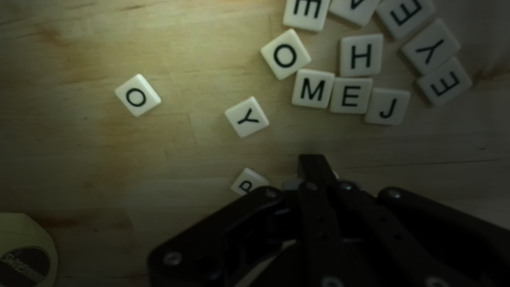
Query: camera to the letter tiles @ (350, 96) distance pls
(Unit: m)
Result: 0.149 m
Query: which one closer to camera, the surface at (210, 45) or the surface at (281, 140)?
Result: The surface at (210, 45)
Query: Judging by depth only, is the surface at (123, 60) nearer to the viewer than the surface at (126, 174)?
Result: Yes
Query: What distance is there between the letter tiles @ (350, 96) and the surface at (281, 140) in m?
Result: 0.046 m
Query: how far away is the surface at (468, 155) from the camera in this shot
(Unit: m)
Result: 0.164 m
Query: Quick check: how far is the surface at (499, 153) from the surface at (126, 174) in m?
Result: 0.223 m
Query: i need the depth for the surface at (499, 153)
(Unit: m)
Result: 0.162 m
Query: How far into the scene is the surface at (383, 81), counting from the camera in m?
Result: 0.147 m
